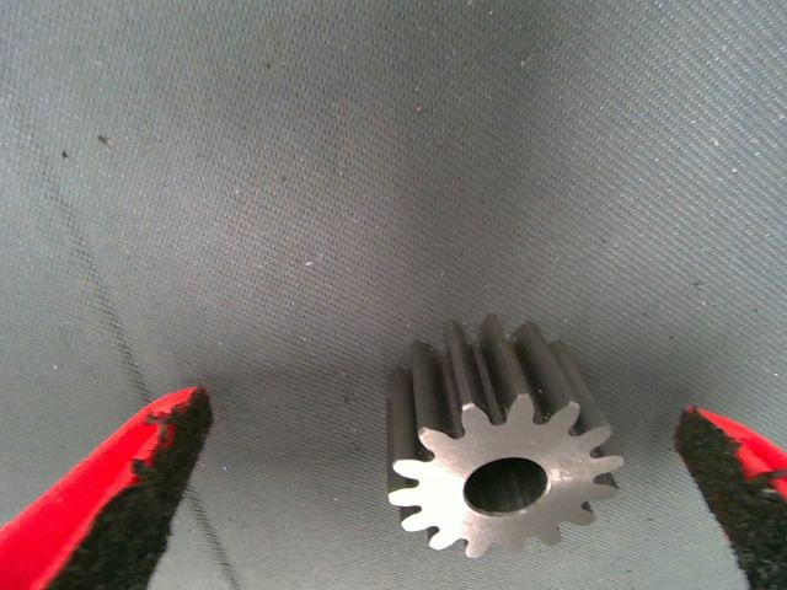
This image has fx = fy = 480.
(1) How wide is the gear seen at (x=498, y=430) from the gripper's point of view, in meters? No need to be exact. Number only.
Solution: 0.04
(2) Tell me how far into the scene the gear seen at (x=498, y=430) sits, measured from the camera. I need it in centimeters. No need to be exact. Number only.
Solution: 7
